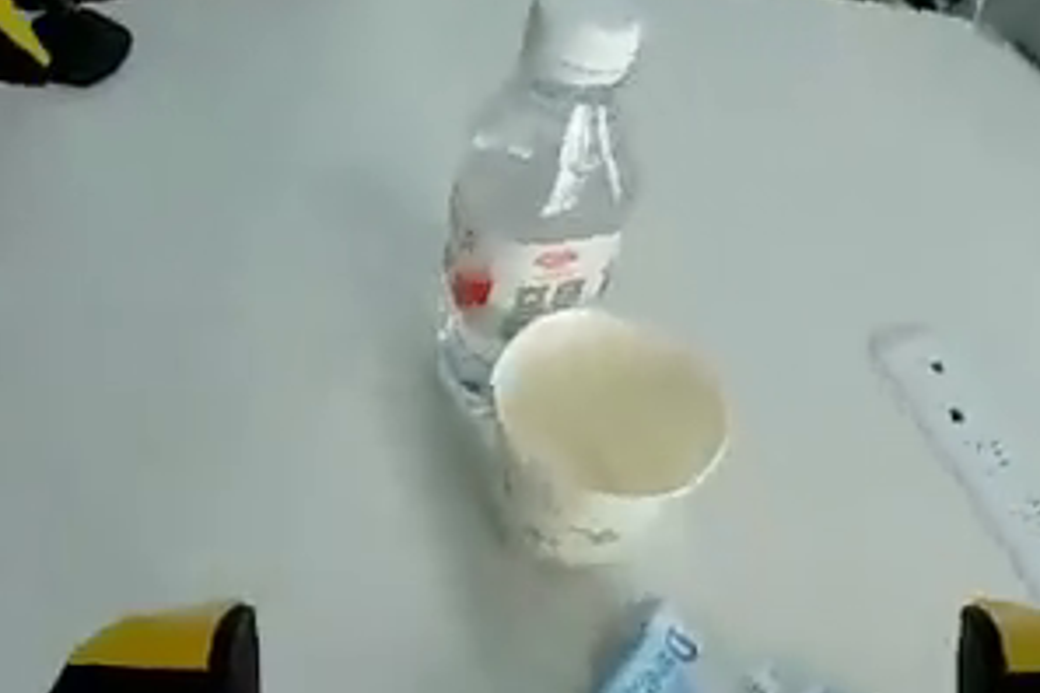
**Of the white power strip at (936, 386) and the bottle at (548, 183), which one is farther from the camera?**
the white power strip

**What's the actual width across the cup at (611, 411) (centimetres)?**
7.1 centimetres

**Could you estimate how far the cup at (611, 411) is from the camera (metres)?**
0.243 metres

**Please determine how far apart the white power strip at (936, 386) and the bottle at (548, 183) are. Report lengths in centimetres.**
28.1 centimetres

